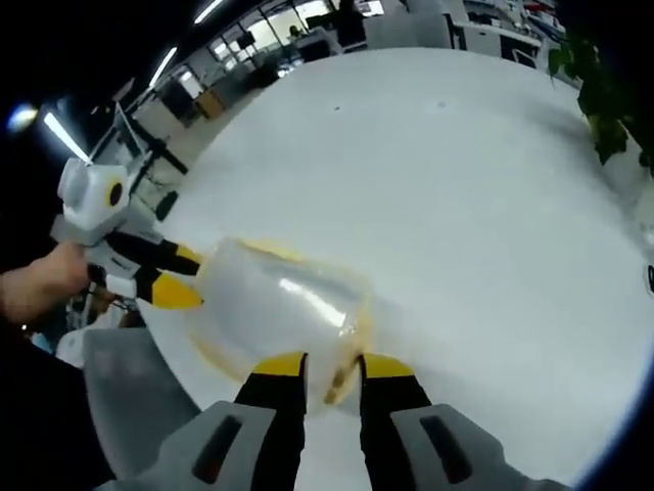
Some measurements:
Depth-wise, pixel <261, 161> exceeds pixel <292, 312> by seventeen centimetres.
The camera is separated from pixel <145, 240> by seventeen centimetres.
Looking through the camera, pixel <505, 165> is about twenty centimetres away.
